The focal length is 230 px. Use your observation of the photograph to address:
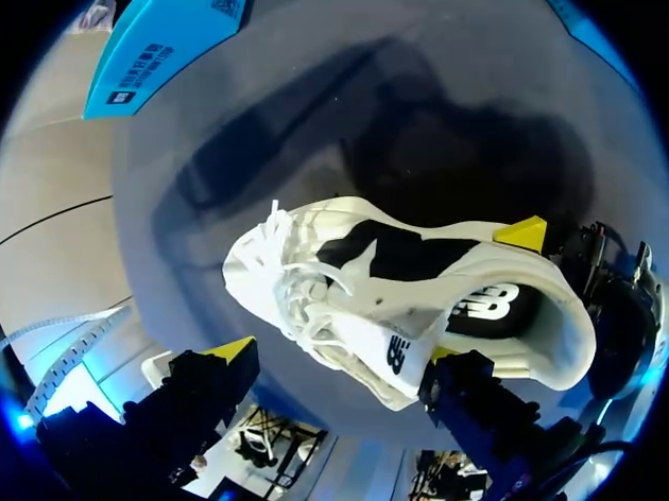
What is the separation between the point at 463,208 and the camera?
0.510 feet

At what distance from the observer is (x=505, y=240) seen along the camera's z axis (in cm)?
11.6

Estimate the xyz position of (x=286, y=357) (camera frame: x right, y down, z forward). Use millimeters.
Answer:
(-66, 146, 277)

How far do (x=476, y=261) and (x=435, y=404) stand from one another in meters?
0.069

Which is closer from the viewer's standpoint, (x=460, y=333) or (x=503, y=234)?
(x=503, y=234)

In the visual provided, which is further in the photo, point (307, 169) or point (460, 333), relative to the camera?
point (307, 169)

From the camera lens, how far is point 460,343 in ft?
0.435

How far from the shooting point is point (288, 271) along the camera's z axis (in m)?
0.132

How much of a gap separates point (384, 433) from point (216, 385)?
0.348 metres

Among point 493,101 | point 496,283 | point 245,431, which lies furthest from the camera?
point 245,431

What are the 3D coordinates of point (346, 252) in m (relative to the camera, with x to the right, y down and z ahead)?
(0.007, 0.001, 0.133)

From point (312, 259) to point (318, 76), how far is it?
0.543 ft

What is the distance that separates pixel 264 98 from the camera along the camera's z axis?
0.596ft

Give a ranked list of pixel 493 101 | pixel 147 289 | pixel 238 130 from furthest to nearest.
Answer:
1. pixel 147 289
2. pixel 238 130
3. pixel 493 101

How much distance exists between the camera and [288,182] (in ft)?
0.660

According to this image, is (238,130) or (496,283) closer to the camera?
(496,283)

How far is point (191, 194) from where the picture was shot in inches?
10.07

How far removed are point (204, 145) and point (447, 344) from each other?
12.84 inches

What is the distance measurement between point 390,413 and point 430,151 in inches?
12.67

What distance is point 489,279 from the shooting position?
8.5 centimetres

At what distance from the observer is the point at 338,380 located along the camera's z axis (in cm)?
25.7

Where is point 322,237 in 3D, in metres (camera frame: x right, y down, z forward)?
(-0.008, -0.009, 0.149)

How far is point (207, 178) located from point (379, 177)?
0.675 ft
